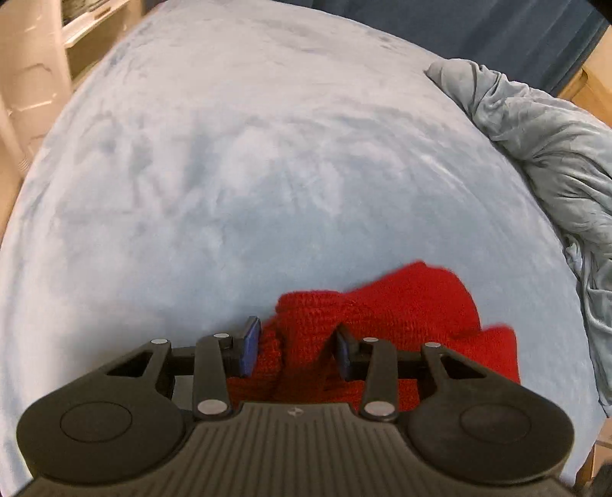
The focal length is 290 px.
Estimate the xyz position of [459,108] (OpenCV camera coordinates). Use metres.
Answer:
(0.461, -0.418, 0.637)

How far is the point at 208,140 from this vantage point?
0.30 meters

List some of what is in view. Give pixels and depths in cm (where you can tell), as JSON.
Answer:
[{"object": "dark blue curtain", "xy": [459, 27]}, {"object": "crumpled grey-blue blanket", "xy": [542, 172]}, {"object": "pale blue fleece-covered bed", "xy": [229, 172], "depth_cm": 28.5}, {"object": "small red knitted garment", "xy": [402, 306]}]

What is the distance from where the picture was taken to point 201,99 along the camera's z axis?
333 millimetres

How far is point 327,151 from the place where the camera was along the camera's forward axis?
1.144ft

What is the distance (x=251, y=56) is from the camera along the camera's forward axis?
43.4 cm

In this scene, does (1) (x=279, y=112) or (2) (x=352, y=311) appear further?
(1) (x=279, y=112)

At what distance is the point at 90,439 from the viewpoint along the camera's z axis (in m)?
0.04

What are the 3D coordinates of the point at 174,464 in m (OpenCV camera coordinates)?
(-0.023, 0.040, 0.039)

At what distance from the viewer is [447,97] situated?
2.120 ft

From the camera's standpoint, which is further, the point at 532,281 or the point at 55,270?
the point at 532,281

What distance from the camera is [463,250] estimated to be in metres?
0.34

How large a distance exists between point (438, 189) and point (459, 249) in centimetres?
10.2

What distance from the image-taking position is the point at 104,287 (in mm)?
194

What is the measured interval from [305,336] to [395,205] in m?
0.26

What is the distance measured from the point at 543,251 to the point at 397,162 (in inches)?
15.67

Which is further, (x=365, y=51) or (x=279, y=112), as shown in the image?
(x=365, y=51)

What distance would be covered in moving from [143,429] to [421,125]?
1.933 feet
